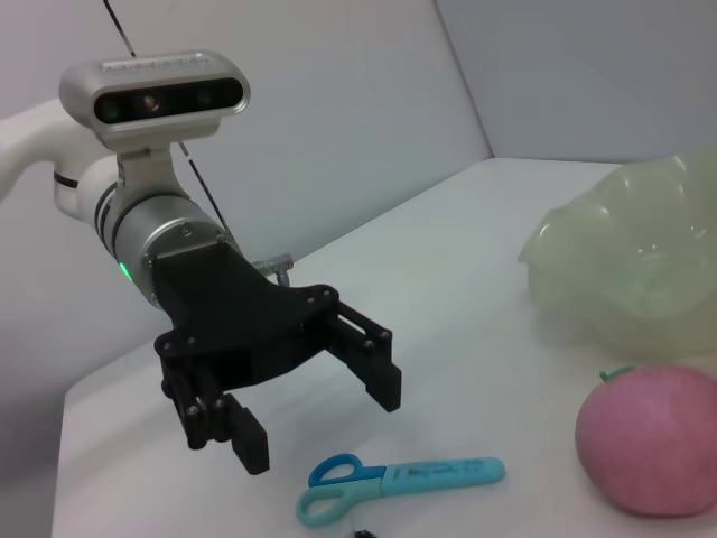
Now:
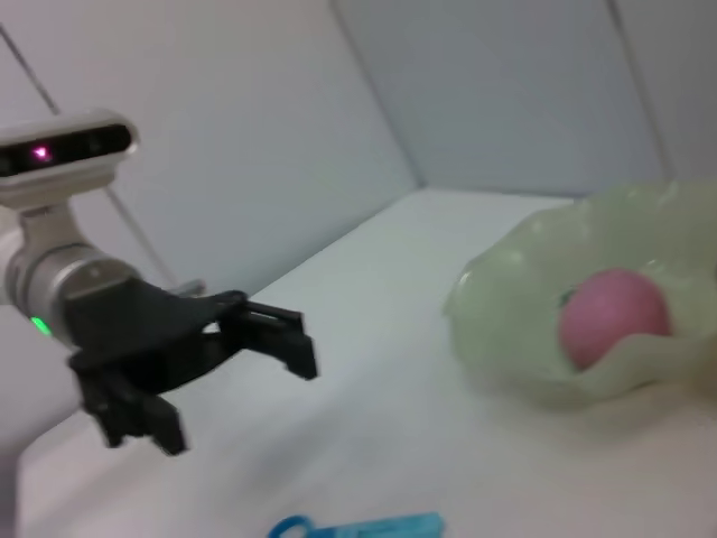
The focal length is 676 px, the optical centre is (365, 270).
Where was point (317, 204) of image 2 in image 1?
[382, 167]
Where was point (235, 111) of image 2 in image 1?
[307, 64]
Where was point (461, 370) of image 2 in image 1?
[530, 324]
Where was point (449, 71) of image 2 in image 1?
[535, 27]
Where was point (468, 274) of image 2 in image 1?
[548, 225]
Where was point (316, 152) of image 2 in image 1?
[385, 113]
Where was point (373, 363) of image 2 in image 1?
[434, 316]
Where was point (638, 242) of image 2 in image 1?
out of view
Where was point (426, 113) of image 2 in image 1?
[504, 76]
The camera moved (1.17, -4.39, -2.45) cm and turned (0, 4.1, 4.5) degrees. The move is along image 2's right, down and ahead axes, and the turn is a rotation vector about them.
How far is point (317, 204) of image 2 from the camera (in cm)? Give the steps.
Same point in image 1: (382, 167)
Lens distortion: small
With the camera's turn undone = (382, 167) rotated by (0, -4.1, -4.5) degrees = (326, 168)
Parallax in y = 168 - 204 = -36 px
Pixels from centre = 168 - 270 = -102 px
Depth = (focal length × move down - pixels from centre × move ahead) / parallax = (676 × (-4.39) - (-102) × (-2.45)) / (-36) = (-2967.64 - 249.9) / (-36) = -3217.54 / (-36) = 89.4 cm
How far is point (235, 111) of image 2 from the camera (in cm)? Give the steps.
Same point in image 1: (307, 64)
Lens distortion: small
With the camera's turn undone = (307, 64) rotated by (0, -4.1, -4.5) degrees = (242, 69)
Parallax in y = 69 - 111 = -42 px
Pixels from centre = 69 - 270 = -201 px
Depth = (focal length × move down - pixels from centre × move ahead) / parallax = (676 × (-4.39) - (-201) × (-2.45)) / (-42) = (-2967.64 - 492.45) / (-42) = -3460.09 / (-42) = 82.4 cm
